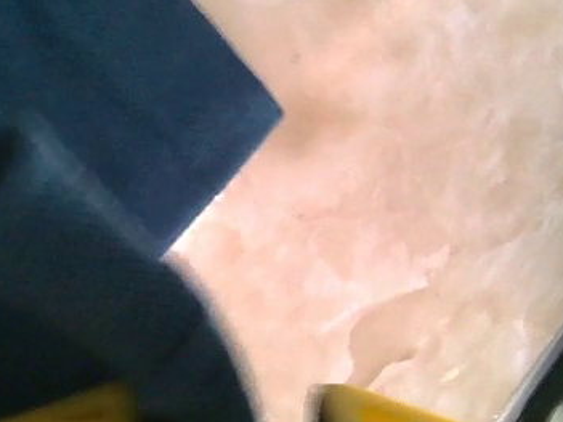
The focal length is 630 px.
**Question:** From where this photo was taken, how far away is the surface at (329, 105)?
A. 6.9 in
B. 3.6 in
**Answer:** A. 6.9 in

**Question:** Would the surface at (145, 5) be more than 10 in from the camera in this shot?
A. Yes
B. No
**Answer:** B. No

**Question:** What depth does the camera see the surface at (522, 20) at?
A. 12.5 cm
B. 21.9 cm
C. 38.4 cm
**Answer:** B. 21.9 cm

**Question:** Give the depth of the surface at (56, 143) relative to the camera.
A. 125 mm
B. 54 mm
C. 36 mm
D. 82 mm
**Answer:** A. 125 mm

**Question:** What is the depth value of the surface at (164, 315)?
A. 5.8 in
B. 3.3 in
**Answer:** B. 3.3 in

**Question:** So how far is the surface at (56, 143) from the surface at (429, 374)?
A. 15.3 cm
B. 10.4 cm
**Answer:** A. 15.3 cm

